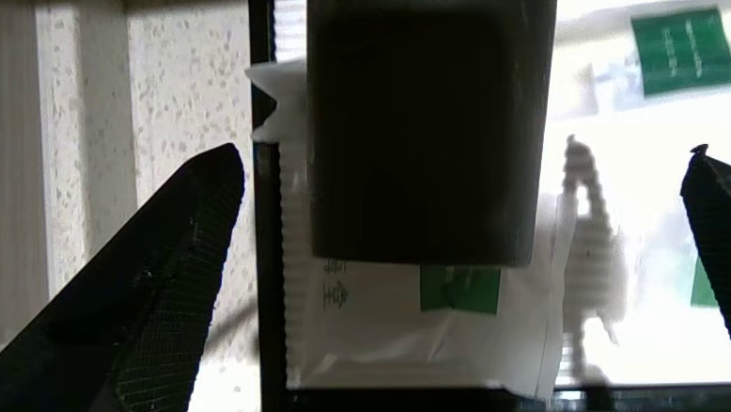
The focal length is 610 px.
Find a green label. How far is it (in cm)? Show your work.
Pixel: (682, 45)
Edges: (640, 57), (728, 44)
Size in the image = sqrt((728 - 640)^2 + (57 - 44)^2) = 89 px
Real size ≈ 3.0 cm
Distance from the camera = focal length * real size / size in the image = 610 * 3.0 / 89 = 20.6 cm
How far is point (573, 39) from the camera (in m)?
0.21
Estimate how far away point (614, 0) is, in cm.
21.7
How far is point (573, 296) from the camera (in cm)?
21.0
